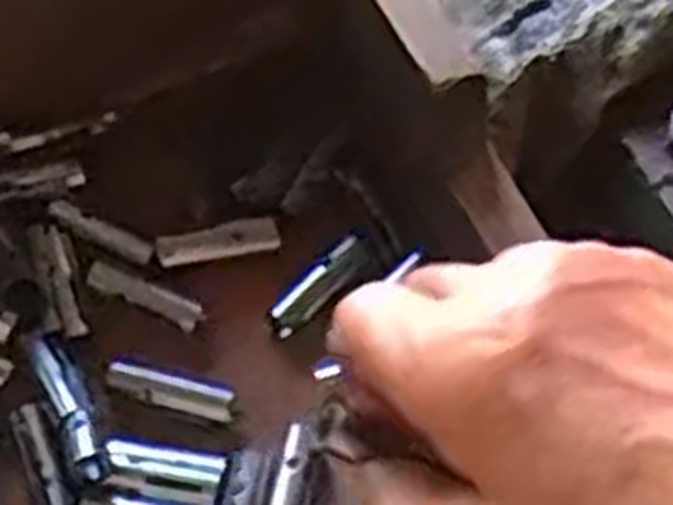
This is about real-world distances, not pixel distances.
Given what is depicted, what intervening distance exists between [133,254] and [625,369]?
0.191 meters

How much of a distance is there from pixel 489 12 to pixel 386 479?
0.179 meters

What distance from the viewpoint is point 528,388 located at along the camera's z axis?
0.856ft

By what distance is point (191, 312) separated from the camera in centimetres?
40.4

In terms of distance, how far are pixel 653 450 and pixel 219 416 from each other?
0.168 meters

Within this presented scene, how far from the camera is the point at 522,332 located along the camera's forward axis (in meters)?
0.263

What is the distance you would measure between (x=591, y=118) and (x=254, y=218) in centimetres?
10.9

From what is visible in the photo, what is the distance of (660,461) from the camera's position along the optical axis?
9.98 inches

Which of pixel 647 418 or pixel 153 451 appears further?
pixel 153 451

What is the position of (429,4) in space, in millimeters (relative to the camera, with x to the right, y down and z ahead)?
(26, -68, 373)

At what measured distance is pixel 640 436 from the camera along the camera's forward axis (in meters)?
0.256

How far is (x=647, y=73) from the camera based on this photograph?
15.96 inches

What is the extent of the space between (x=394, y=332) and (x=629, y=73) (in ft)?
0.535

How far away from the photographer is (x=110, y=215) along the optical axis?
1.386ft

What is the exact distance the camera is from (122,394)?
0.392 m

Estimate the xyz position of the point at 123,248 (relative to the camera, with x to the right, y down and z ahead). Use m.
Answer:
(-0.065, -0.001, 0.412)

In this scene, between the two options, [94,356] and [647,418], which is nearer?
[647,418]

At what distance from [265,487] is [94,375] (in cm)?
6.1

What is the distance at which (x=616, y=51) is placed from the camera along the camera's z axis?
40.7 centimetres

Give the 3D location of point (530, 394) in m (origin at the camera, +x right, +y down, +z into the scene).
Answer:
(0.038, 0.028, 0.261)
